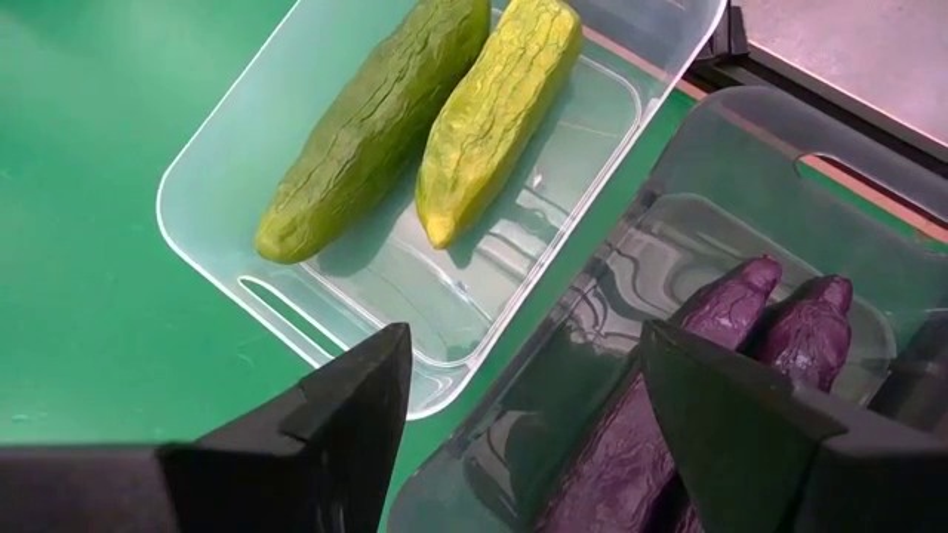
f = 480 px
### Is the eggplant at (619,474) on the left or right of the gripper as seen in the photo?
Confirmed: right.

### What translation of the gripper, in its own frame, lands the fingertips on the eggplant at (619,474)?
Shift 4.3 cm to the right, 7.7 cm down and 4.0 cm forward.

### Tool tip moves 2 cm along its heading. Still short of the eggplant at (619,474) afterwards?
yes

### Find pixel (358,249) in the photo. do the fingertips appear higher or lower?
In the photo, the fingertips appear lower than pixel (358,249).

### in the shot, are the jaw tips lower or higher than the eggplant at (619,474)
In the shot, the jaw tips appear higher than the eggplant at (619,474).

